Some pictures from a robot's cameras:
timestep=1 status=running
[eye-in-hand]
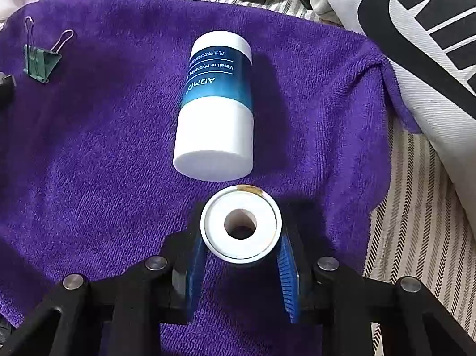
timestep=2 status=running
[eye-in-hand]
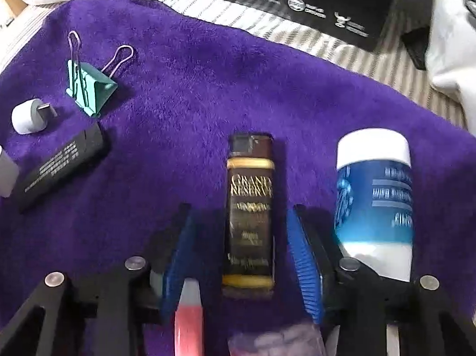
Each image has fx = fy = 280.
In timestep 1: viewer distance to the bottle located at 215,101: 117 millimeters
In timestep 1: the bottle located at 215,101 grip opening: 34 millimeters
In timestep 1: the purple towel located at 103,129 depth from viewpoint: 153 millimeters
